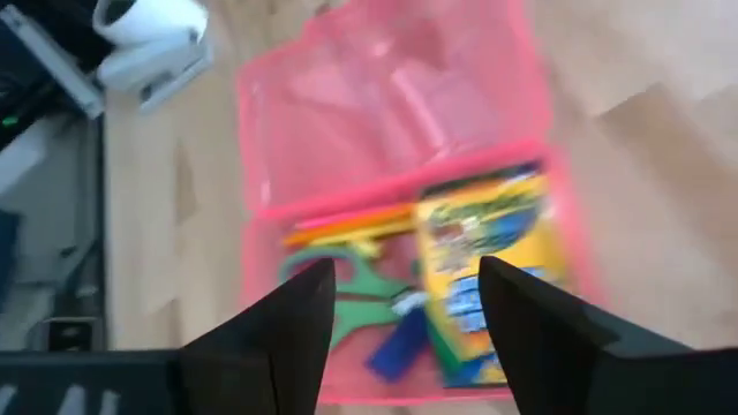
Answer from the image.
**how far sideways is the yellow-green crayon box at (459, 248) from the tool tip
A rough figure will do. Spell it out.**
thirty-three millimetres right

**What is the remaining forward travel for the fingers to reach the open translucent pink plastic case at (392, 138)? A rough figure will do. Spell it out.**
one hundred eighty millimetres

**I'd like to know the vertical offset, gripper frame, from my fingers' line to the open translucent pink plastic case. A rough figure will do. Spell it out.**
six millimetres up

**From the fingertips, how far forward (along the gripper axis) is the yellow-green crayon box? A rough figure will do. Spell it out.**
eighty-two millimetres

